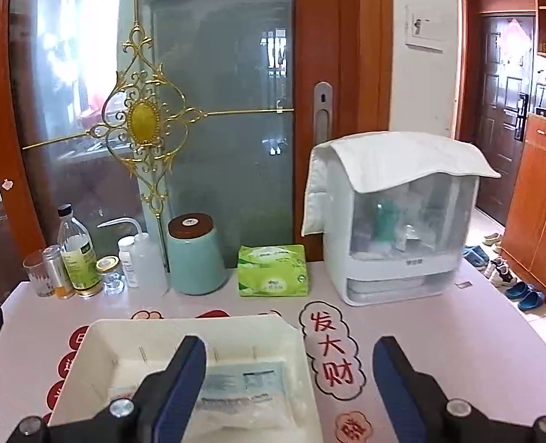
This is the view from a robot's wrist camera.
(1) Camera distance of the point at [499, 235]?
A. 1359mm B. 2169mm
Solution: B
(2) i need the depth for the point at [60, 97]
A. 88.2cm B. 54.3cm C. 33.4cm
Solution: B
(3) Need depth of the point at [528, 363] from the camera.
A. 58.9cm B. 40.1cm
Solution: B
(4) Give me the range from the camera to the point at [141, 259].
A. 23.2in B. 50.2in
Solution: A
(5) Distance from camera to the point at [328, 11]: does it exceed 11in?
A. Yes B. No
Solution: A
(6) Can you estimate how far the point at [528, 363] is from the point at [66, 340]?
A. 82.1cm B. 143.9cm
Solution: A
